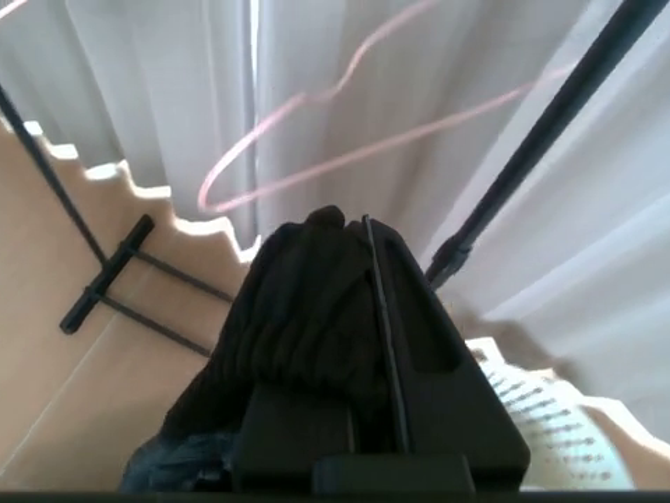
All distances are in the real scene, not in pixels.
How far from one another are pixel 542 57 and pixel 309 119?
16.48 inches

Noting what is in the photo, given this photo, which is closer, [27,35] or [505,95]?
[505,95]

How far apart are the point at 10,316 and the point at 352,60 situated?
115.0cm

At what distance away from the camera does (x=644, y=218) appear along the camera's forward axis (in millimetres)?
688

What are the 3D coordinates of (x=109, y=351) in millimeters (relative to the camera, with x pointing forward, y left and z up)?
(1200, 610, -270)

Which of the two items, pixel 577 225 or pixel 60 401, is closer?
pixel 577 225

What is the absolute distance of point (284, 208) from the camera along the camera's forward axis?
1106 mm

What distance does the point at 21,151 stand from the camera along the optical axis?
1445 millimetres

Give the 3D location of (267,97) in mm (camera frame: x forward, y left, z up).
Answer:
(782, 117, 268)

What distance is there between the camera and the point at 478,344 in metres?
1.300

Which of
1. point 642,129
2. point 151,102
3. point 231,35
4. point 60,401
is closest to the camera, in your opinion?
point 642,129

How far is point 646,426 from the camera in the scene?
128.2 cm

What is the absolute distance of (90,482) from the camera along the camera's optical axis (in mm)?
1051

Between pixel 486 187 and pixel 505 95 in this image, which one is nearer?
pixel 505 95

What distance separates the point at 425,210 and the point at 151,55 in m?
0.607

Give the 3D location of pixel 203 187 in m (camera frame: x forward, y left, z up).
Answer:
(1.234, 0.362, 0.175)

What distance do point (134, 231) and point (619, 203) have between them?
47.93 inches

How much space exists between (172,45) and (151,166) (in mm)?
544

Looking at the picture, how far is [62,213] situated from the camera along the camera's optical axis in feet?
4.480

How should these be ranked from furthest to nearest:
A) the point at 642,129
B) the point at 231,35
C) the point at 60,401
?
1. the point at 60,401
2. the point at 231,35
3. the point at 642,129

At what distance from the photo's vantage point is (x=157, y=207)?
4.673 feet

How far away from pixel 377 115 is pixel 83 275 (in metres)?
1.001

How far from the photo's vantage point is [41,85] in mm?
1118
